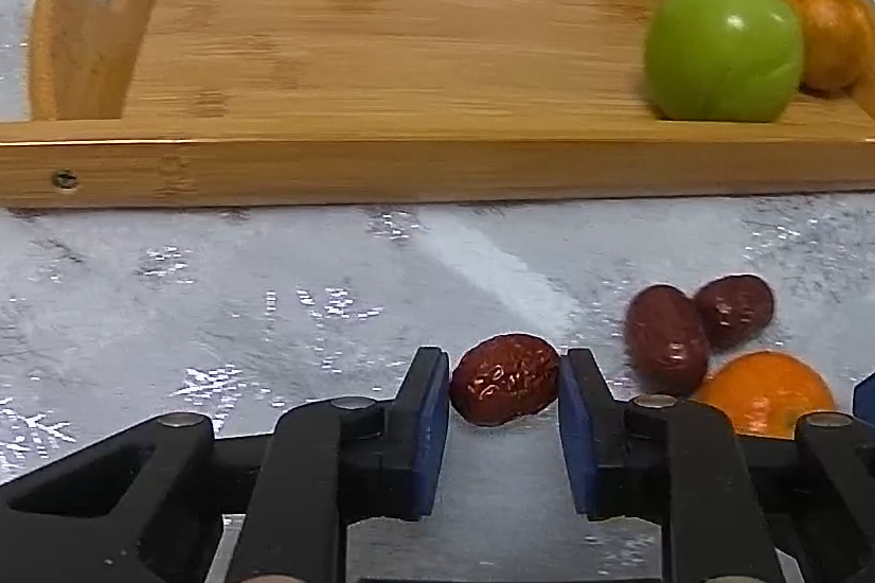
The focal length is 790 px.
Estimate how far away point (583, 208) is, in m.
0.250
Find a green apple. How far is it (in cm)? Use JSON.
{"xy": [721, 50], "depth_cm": 25.5}
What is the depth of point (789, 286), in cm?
24.2
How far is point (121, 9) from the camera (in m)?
0.264
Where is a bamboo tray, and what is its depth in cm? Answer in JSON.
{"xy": [233, 73], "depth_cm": 25.9}
